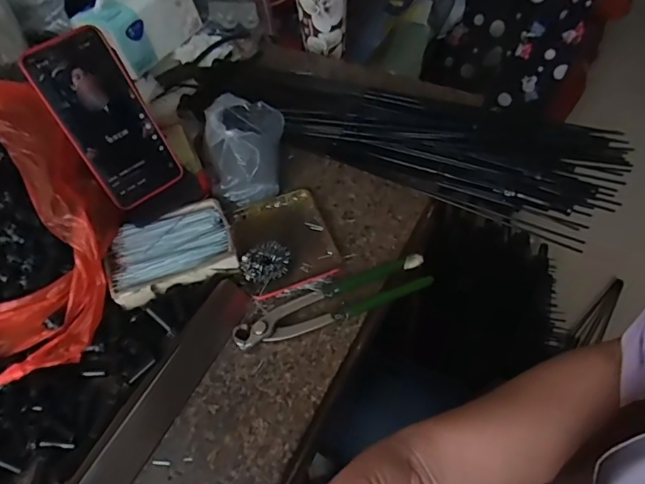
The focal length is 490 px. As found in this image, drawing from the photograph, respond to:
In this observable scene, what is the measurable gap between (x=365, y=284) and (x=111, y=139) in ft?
0.943

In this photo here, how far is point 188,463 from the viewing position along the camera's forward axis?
0.415 metres

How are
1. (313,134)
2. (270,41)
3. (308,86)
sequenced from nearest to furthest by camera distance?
(313,134) → (308,86) → (270,41)

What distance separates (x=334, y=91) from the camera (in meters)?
0.650

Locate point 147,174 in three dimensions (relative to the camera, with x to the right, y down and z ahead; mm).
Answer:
(-180, -70, 504)

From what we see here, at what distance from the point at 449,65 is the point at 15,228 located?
3.668 ft

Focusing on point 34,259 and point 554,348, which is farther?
point 554,348

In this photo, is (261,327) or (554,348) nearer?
(261,327)

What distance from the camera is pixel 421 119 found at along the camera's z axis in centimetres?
58.7

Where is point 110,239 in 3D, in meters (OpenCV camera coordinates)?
(-0.215, -0.003, 0.499)

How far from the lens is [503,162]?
0.546m

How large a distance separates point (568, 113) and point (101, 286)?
4.544 feet

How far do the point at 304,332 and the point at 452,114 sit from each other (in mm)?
332

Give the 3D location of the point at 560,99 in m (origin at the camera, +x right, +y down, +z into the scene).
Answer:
(0.663, -0.398, 1.361)

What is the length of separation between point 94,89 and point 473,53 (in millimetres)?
1049

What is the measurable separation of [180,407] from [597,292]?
4.177ft

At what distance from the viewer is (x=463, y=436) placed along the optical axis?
352 mm

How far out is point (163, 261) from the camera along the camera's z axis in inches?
19.63

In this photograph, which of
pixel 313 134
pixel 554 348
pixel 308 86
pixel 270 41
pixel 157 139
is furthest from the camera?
pixel 554 348

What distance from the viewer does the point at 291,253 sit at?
519 millimetres

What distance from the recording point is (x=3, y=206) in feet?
1.582

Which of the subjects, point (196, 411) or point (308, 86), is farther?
point (308, 86)

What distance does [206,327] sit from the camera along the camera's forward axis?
0.472 metres
